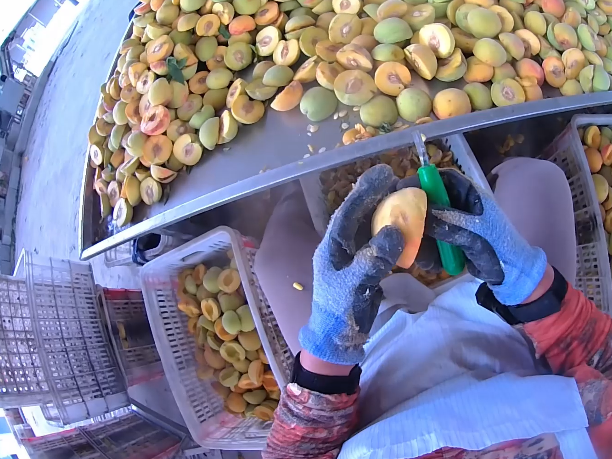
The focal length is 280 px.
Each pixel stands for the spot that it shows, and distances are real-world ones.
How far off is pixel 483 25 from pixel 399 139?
298mm

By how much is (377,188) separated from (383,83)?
0.894 feet

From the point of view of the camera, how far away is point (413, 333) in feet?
1.12

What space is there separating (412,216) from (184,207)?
1.300 ft

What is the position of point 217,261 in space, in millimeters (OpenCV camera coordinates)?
(-261, 92, 791)

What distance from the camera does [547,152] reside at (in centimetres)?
57.4

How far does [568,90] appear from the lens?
0.30m

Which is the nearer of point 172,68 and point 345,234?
point 345,234

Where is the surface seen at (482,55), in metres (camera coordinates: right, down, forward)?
(0.281, -0.293, 0.333)

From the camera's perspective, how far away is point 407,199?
0.21 meters

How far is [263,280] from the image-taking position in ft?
1.67

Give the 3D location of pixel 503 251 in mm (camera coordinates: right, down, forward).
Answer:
(159, 20, 188)

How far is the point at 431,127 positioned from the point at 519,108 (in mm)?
156

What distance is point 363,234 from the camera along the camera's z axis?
0.23 meters

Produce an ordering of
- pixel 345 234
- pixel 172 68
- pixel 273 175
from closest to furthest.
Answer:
1. pixel 345 234
2. pixel 273 175
3. pixel 172 68

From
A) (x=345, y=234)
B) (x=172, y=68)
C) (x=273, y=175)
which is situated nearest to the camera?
(x=345, y=234)

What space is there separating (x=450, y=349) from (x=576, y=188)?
0.57 meters

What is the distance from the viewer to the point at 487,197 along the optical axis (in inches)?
8.16

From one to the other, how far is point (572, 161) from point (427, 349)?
605 mm

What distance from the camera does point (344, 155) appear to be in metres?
0.38

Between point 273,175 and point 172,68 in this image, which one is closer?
point 273,175

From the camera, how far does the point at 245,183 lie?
1.381ft
